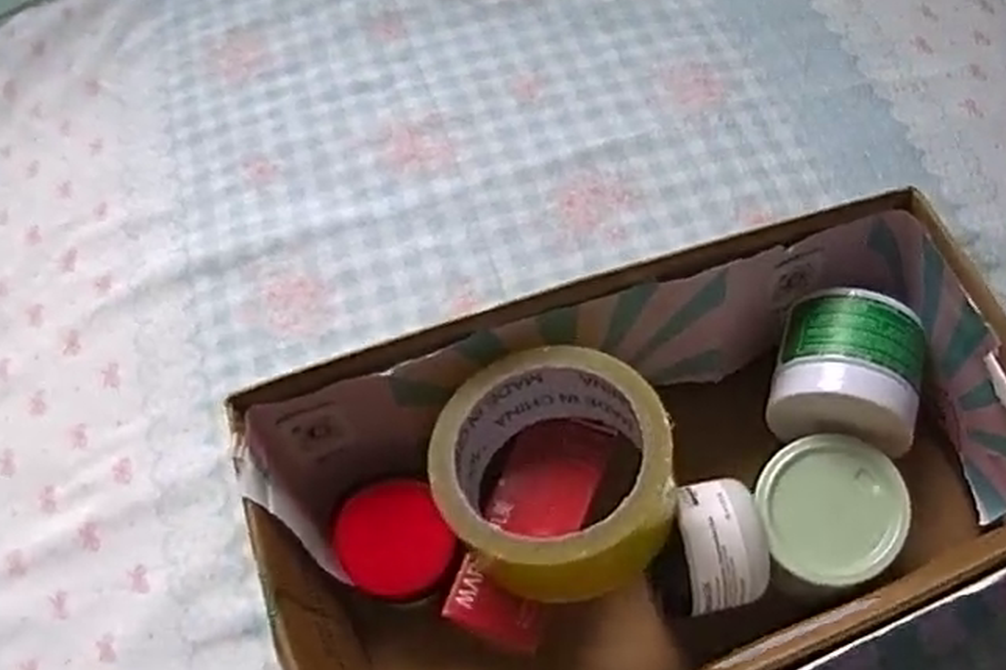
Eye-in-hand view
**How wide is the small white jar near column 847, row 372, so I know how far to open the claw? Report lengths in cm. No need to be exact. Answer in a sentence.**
My estimate is 6 cm.

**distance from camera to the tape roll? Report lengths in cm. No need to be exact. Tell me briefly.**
Looks like 40 cm.

